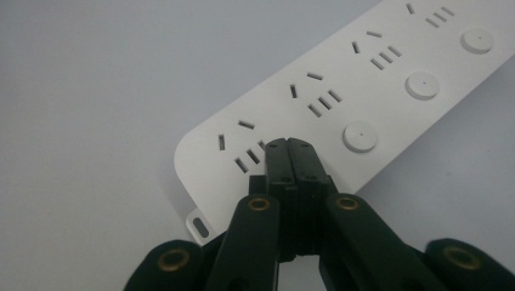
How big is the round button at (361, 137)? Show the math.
Real span ≈ 1.5 cm
Edges: (343, 137), (377, 137)
Span in pixels = 377 − 343 = 34 px
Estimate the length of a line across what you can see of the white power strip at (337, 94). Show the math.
Real span ≈ 6.6 cm
Edges: (309, 52), (385, 165)
Span in pixels = √((385 − 309)² + (165 − 52)²) = 136 px
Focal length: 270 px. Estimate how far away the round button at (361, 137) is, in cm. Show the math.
Depth = focal length × real span ÷ span in pixels = 270 × 1.5 ÷ 34 = 11.9 cm
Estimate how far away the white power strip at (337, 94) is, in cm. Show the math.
Depth = focal length × real span ÷ span in pixels = 270 × 6.6 ÷ 136 = 13.1 cm
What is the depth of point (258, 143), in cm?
11.6
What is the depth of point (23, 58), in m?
0.181
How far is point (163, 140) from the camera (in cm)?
15.3
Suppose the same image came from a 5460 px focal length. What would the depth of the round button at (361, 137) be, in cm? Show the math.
Depth = focal length × real span ÷ span in pixels = 5460 × 1.5 ÷ 34 = 240.9 cm
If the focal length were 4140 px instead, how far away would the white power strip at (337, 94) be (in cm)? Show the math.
Depth = focal length × real span ÷ span in pixels = 4140 × 6.6 ÷ 136 = 200.9 cm
